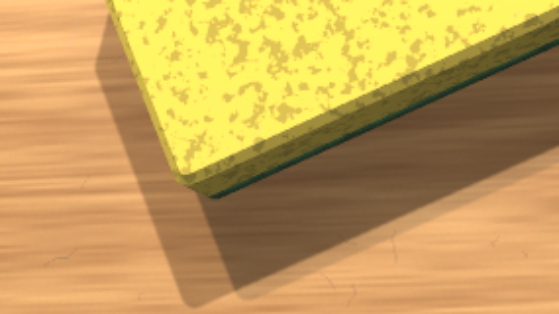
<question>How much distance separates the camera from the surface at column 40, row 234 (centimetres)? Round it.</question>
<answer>I'd estimate 25 centimetres.</answer>
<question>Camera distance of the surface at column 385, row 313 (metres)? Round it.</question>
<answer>I'd say 0.23 metres.</answer>
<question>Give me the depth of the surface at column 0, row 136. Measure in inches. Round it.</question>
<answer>10 inches from the camera.</answer>
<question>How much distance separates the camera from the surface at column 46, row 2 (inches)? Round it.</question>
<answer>10 inches, roughly.</answer>
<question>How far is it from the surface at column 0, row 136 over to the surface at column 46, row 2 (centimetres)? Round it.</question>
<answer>~4 centimetres</answer>
